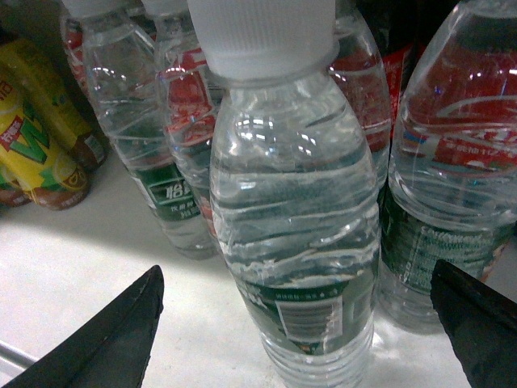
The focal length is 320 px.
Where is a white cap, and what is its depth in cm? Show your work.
Pixel: (252, 40)
Opposite edges: (199, 40), (333, 40)
Span in pixels = 333 - 199 = 134 px
True span: about 2.9 cm
Depth = focal length * true span / span in pixels = 320 * 2.9 / 134 = 6.9 cm
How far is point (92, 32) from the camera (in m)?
0.183
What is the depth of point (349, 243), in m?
0.094
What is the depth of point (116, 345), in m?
0.073
